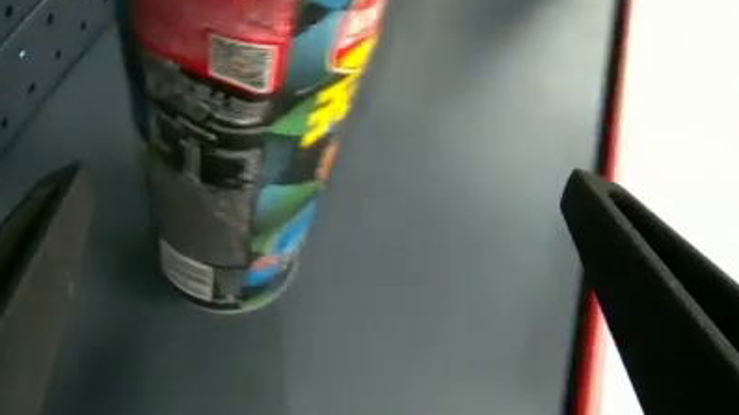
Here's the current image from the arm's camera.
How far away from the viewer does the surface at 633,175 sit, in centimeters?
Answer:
Around 38.3 centimeters.
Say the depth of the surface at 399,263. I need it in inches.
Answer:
Its depth is about 11.8 inches.
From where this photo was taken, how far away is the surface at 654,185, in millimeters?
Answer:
Roughly 393 millimeters.
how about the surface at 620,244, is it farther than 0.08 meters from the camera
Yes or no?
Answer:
Yes
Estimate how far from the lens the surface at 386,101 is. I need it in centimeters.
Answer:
35.7 centimeters or so.
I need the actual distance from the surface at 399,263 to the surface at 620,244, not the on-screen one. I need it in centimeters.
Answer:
I get 18.9 centimeters.
